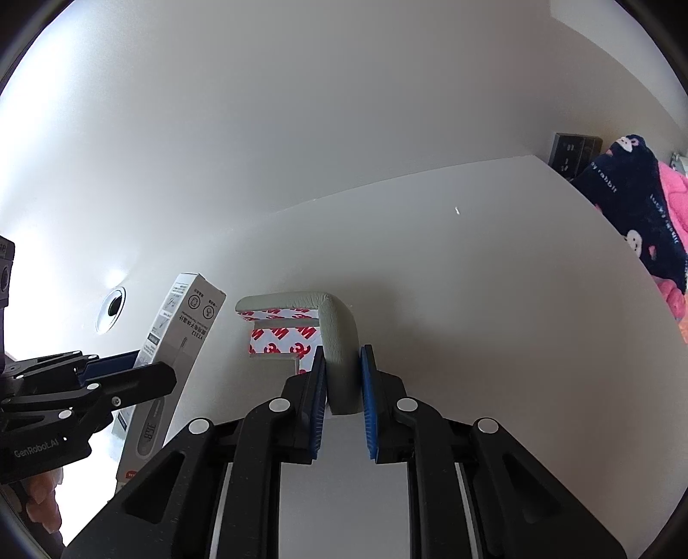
> Give the depth of the surface at (350, 93) relative to the camera. No need to be exact.
About 18 centimetres from the camera.
> Quick one: the surface at (474, 433) nearer the lens than the surface at (167, 97)? Return a boolean.
True
> Where along the depth axis is the surface at (236, 265), counting from the camera? No need to be exact.
The camera is 22 centimetres from the surface at (236, 265).
> Out of the surface at (366, 106) and the surface at (252, 77), which one is the farther away?
The surface at (366, 106) is deeper.
> I'd like to know the distance between the surface at (350, 93) and the surface at (474, 433). No need to be exact.
Around 24 centimetres, point to point.
> how about the surface at (454, 338), is it farther than 7 centimetres from the camera
Return a boolean.
True
